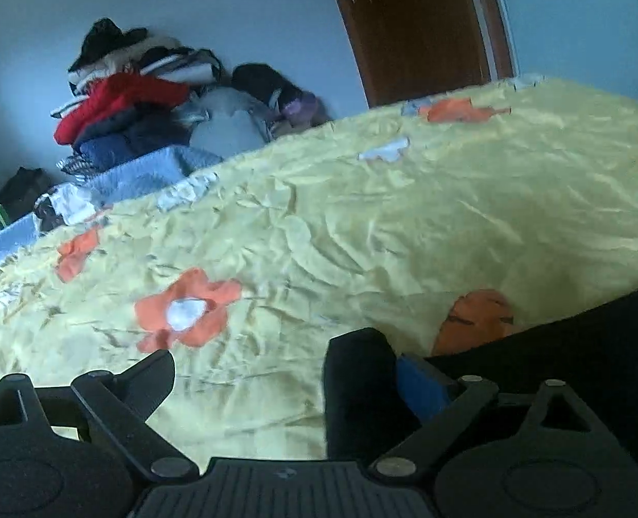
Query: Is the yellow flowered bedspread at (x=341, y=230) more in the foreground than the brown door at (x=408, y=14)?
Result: Yes.
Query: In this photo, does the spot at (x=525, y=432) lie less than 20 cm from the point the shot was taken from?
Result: Yes.
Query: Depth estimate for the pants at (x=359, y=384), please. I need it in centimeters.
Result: About 14 cm.
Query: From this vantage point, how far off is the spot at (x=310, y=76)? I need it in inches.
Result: I'd say 81 in.
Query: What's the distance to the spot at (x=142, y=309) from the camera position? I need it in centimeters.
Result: The depth is 29 cm.
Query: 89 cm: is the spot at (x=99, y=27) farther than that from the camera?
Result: Yes.
